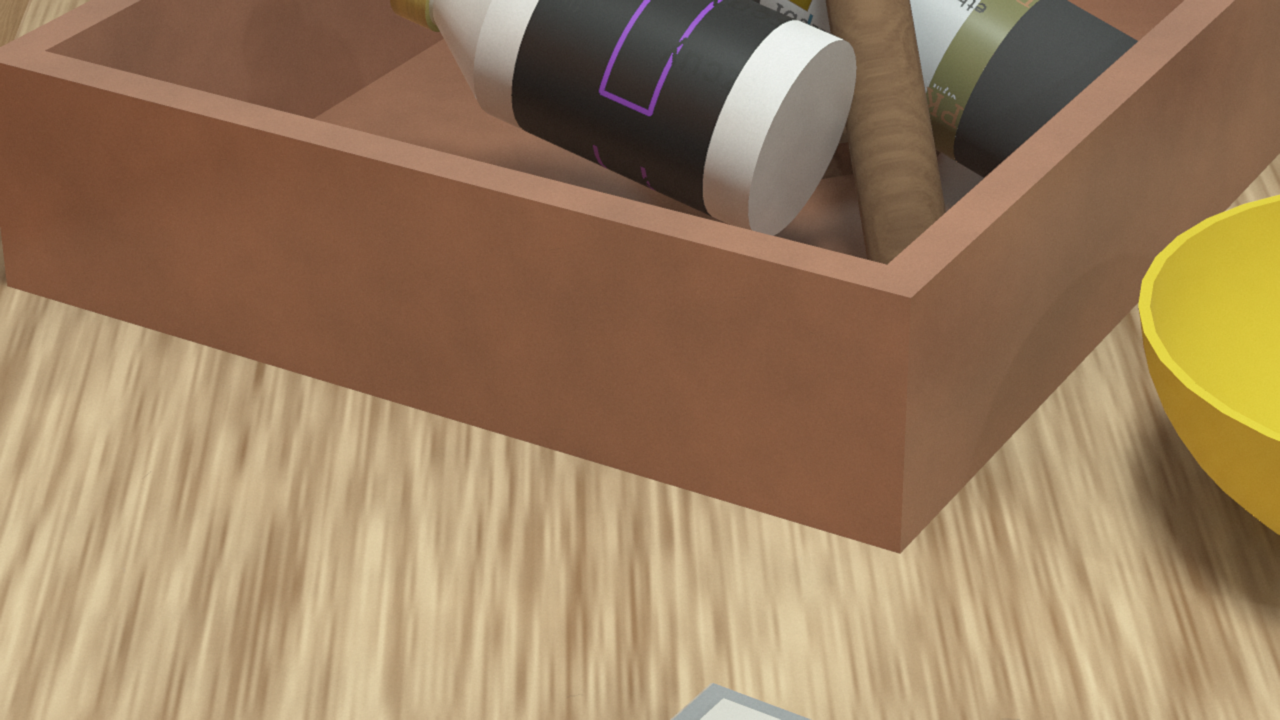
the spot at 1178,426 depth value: 780 millimeters
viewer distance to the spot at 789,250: 786 millimeters
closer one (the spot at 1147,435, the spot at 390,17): the spot at 1147,435
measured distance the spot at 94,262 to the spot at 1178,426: 327 millimeters
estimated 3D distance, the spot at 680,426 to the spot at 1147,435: 133 millimeters
